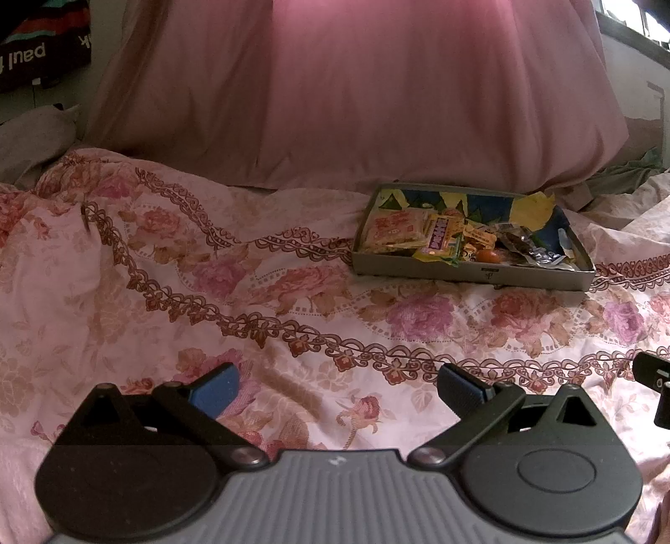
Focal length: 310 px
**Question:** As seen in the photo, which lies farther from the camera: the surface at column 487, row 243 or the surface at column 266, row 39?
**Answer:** the surface at column 266, row 39

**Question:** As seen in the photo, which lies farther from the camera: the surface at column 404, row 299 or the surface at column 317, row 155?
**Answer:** the surface at column 317, row 155

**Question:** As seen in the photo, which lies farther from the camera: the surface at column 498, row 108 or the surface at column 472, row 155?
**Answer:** the surface at column 472, row 155

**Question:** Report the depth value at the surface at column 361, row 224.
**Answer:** roughly 18.5 inches

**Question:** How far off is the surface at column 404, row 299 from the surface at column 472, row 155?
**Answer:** roughly 17.3 inches

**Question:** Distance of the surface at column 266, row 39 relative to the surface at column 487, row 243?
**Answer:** roughly 26.0 inches

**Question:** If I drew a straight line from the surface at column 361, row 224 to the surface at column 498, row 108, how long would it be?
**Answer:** roughly 16.3 inches

